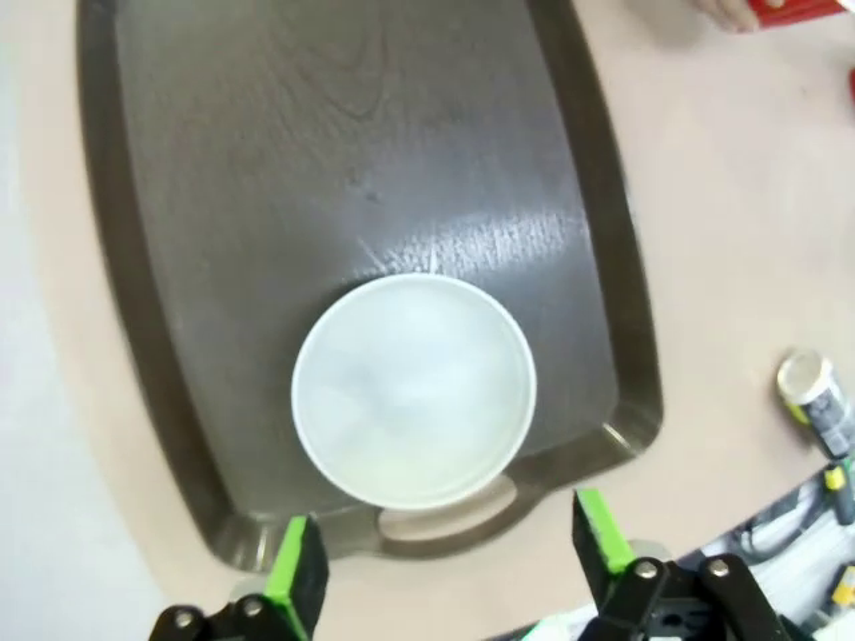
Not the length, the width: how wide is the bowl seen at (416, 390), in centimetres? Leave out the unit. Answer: 11.3
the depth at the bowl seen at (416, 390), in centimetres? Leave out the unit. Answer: 26.3
